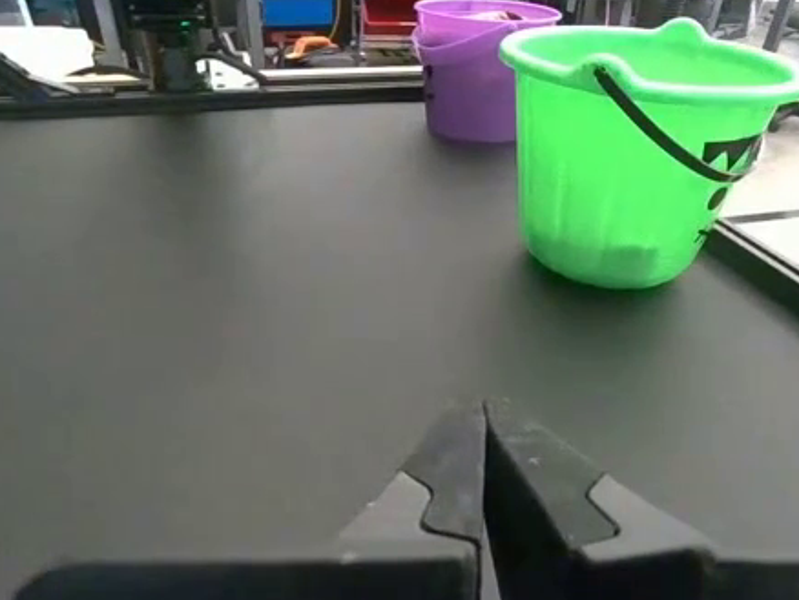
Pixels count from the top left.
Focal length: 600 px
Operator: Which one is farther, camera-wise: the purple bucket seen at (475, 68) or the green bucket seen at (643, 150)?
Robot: the purple bucket
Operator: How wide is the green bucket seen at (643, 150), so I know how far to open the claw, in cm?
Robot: 13.3 cm
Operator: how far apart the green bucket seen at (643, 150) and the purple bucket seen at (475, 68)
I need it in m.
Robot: 0.302 m
